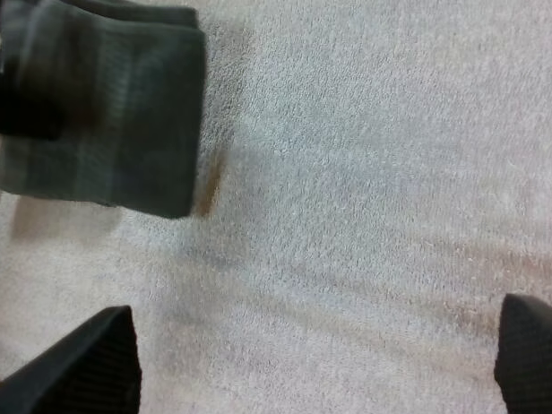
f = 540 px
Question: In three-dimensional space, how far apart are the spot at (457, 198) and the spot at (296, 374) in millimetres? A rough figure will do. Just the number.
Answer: 160

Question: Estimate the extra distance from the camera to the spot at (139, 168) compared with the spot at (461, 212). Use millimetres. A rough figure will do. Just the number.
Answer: 66

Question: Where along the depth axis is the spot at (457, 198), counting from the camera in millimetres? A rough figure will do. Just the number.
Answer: 349

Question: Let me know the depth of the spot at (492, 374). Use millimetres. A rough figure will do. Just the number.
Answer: 310

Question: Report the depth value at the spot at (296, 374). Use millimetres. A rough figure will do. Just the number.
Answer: 373

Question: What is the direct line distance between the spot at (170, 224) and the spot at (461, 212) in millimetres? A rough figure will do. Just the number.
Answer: 241

